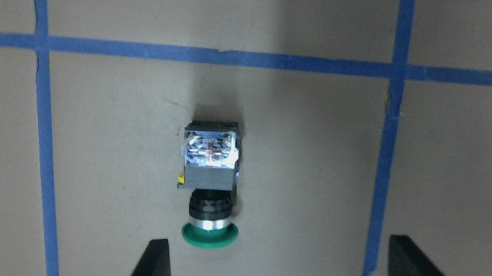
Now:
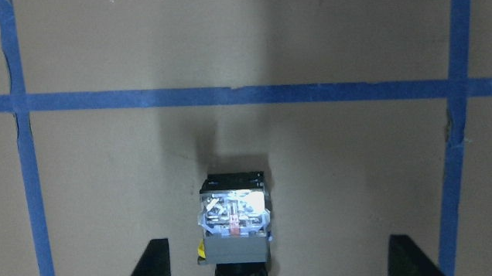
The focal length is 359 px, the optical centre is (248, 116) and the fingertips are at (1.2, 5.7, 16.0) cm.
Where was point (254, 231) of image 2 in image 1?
[225, 164]
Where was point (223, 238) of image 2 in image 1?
[200, 168]
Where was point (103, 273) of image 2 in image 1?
[96, 195]
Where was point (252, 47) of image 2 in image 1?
[240, 19]
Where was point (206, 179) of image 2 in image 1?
[191, 122]
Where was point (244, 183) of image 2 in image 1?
[221, 127]
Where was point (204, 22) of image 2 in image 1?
out of view
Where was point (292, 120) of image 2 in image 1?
[266, 83]
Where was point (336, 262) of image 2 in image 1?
[288, 203]
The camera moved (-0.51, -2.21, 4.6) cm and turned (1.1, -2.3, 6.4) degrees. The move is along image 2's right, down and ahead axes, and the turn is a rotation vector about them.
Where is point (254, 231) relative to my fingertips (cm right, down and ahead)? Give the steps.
Same point in image 1: (225, 164)
Lens distortion: small
With the camera's turn undone = (225, 164) rotated by (-1.1, 2.3, -6.4) degrees = (245, 172)
Shift in y = 172 − 231 = -59 px
Pixels from centre = 172 − 116 = 56 px
Depth = (focal length × move down − pixels from centre × move ahead) ÷ shift = (359 × (-2.21) − 56 × 4.6) ÷ (-59) = (-793.39 − 257.6) ÷ (-59) = -1050.99 ÷ (-59) = 17.8 cm
Right of the camera = (x − centre x) × depth ÷ focal length = (254 − 248) × 17.8 ÷ 359 = 0.3 cm
Down from the camera = (y − centre y) × depth ÷ focal length = (231 − 116) × 17.8 ÷ 359 = 5.7 cm
From the fingertips = (right, down, depth) − fingertips = (0.3, 5.7, 17.8) − (1.2, 5.7, 16.0) = (-0.9, 0.0, 1.8) cm
If I closed now, would that point be between the fingertips? no
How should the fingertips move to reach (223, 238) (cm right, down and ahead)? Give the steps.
Same point in image 1: (200, 168)
Lens distortion: small
With the camera's turn undone = (200, 168) rotated by (-1.1, 2.3, -6.4) degrees = (221, 179)
Shift in y = 179 − 238 = -59 px
Pixels from centre = 179 − 116 = 63 px
Depth = (focal length × move down − pixels from centre × move ahead) ÷ shift = (359 × (-2.21) − 63 × 4.6) ÷ (-59) = (-793.39 − 289.8) ÷ (-59) = -1083.19 ÷ (-59) = 18.4 cm
Right of the camera = (x − centre x) × depth ÷ focal length = (223 − 248) × 18.4 ÷ 359 = -1.3 cm
Down from the camera = (y − centre y) × depth ÷ focal length = (238 − 116) × 18.4 ÷ 359 = 6.3 cm
From the fingertips = (right, down, depth) − fingertips = (-1.3, 6.3, 18.4) − (1.2, 5.7, 16.0) = (-2.5, 0.6, 2.4) cm
If I closed now, would that point be between the fingertips? no
